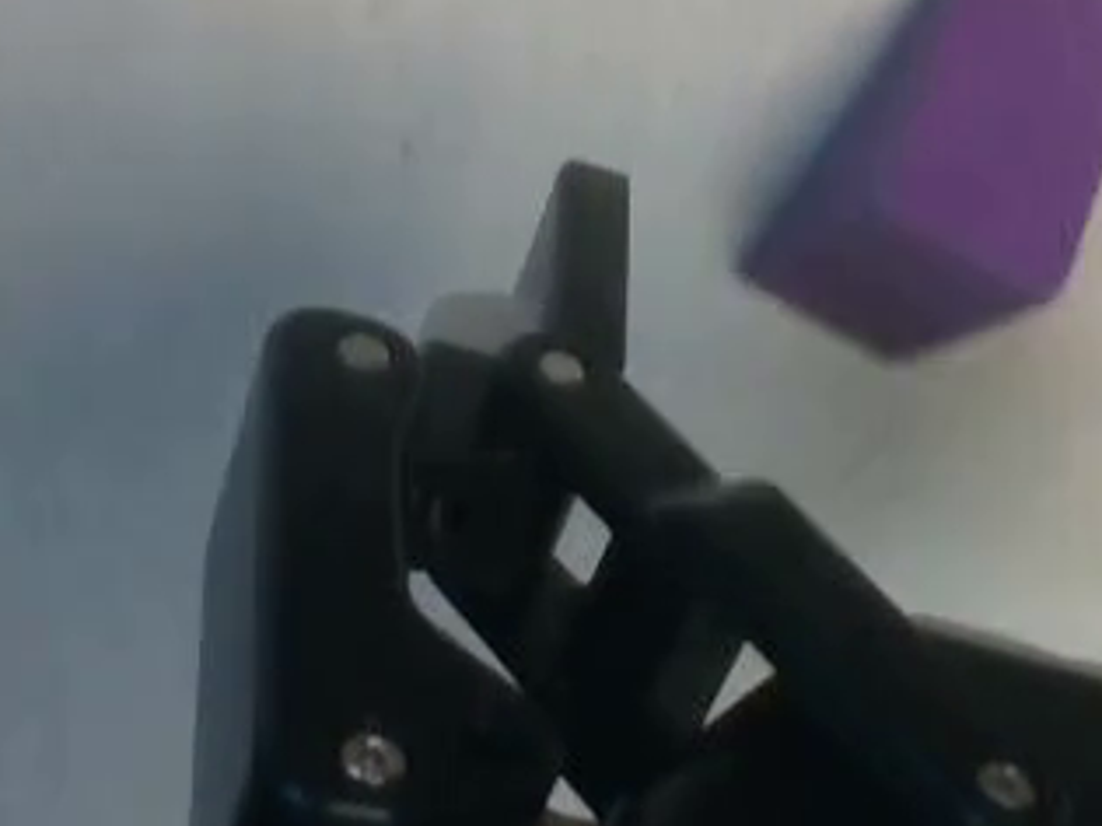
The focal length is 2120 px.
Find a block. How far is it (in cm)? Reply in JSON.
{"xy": [942, 134], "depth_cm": 26.1}
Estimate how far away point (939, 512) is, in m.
0.324
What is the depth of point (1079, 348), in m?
0.308
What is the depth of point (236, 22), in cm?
27.4
